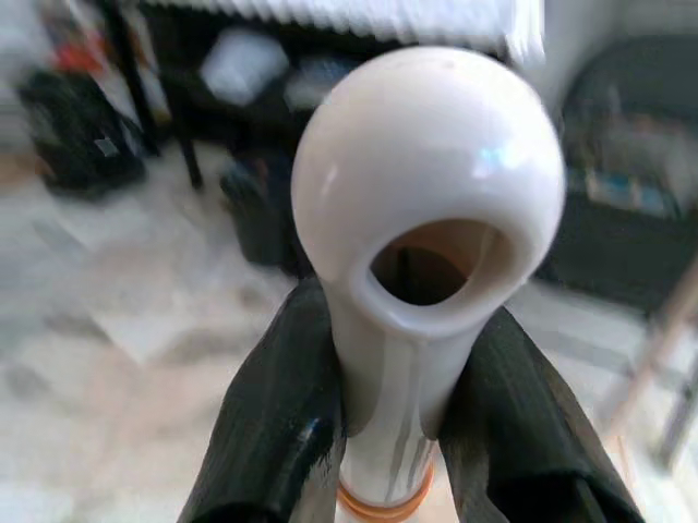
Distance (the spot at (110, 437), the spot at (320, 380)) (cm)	103.9
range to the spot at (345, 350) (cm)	6.4
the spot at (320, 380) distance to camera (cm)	6.2
